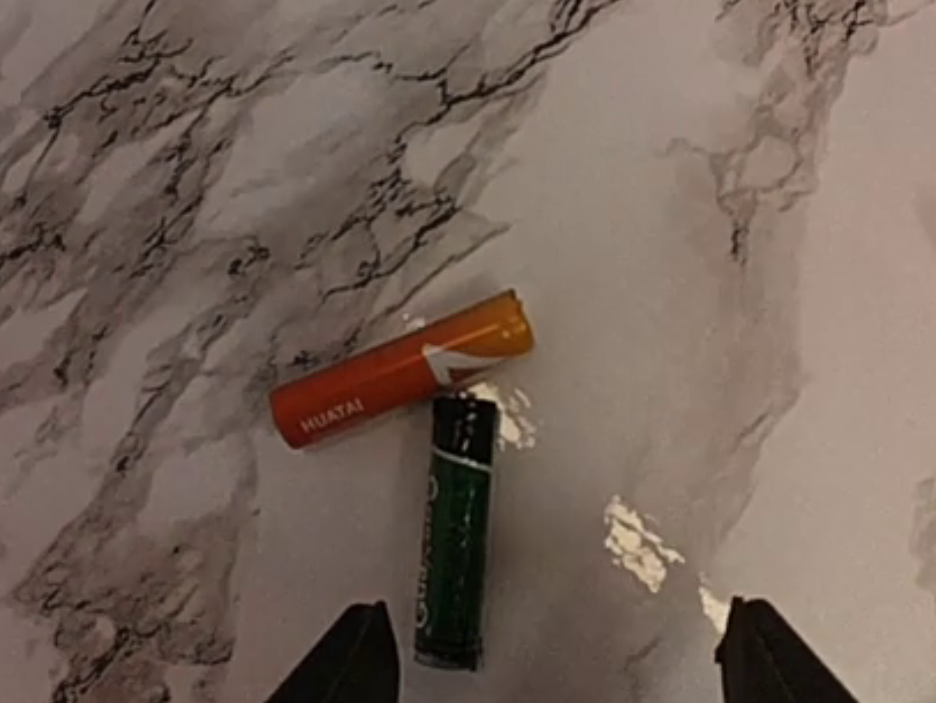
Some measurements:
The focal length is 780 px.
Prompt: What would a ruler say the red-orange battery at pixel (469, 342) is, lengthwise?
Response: 1.7 inches.

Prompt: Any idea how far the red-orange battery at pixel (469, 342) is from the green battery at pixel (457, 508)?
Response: 1.0 inches.

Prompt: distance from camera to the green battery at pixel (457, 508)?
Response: 4.4 inches.

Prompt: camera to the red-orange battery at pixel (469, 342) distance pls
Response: 4.6 inches.

